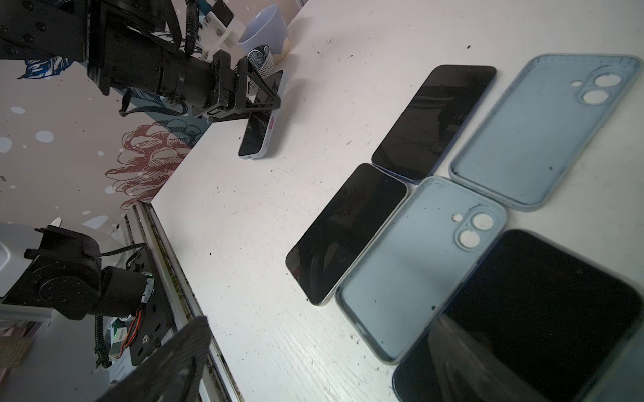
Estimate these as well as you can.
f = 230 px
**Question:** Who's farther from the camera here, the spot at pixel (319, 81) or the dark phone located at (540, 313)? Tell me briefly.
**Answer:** The spot at pixel (319, 81) is farther.

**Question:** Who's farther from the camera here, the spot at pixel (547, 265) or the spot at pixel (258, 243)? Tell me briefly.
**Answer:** The spot at pixel (258, 243) is farther.

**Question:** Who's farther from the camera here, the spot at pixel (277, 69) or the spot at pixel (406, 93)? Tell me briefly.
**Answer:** The spot at pixel (277, 69) is farther.

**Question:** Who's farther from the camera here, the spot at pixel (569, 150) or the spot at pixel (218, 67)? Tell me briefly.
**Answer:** The spot at pixel (218, 67) is farther.

